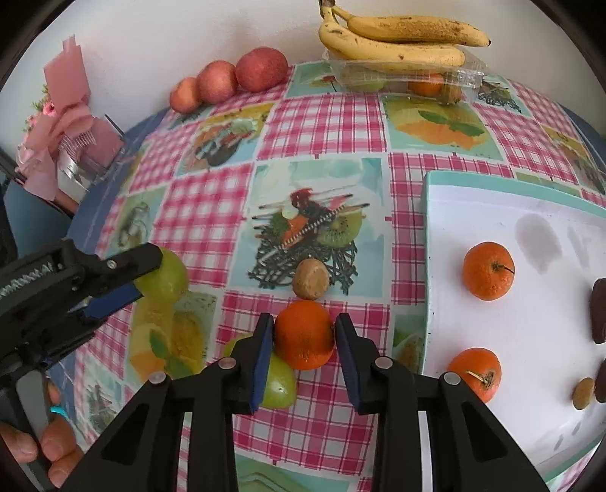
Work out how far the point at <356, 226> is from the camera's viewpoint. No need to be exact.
Maybe 0.17 m.
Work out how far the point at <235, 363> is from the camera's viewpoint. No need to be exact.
Maybe 0.07 m.
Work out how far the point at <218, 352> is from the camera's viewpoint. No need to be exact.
Maybe 0.16 m.
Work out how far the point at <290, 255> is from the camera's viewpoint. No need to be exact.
Maybe 0.17 m.
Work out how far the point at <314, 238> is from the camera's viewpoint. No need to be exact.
Maybe 0.17 m.
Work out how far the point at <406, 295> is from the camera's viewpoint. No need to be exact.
Maybe 0.14 m.
